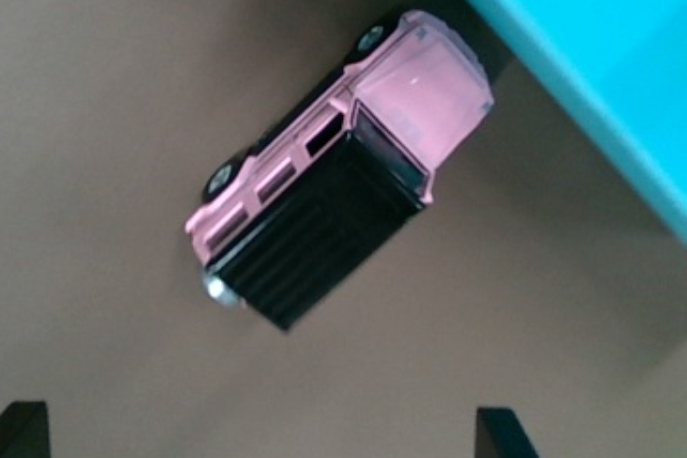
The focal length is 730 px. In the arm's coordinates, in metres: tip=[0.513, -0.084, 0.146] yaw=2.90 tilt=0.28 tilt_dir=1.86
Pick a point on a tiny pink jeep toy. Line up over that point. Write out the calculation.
Tiny pink jeep toy: at (293, 214)
Spot straight below the gripper: (242, 230)
Gap right in the image ≈ 0.018 m
Gap up in the image ≈ 0.006 m
Image right, in the arm's axes = (cos(yaw), sin(yaw)) = (cos(2.90), sin(2.90)) = (-0.971, 0.239)
Image up, in the arm's axes = (-sin(yaw), cos(yaw)) = (-0.239, -0.971)
Move = gap right × image right + gap up × image up = 0.018 × (-0.971, 0.239) + 0.006 × (-0.239, -0.971) = (-0.019, -0.002) m
Target = tip + move = (0.513, -0.084) + (-0.019, -0.002) = (0.494, -0.086) m
Distance to move = √((-0.019)² + (-0.002)²) = 0.019 m
Lined up before moving (within 0.02 m)? 0.019 < 0.02, so yes
